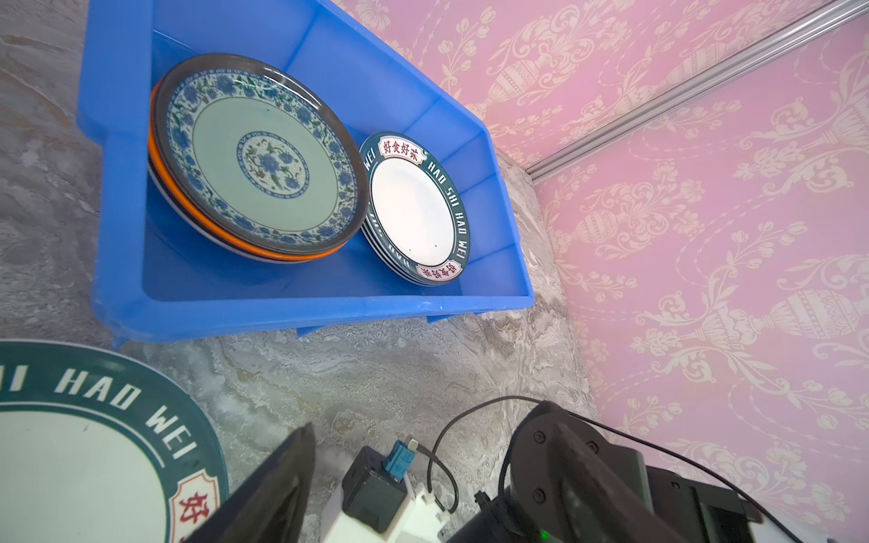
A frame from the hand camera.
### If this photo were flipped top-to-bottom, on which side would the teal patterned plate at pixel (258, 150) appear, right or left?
left

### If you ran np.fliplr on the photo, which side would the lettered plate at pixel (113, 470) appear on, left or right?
right

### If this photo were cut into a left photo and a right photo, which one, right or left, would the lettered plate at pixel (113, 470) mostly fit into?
left

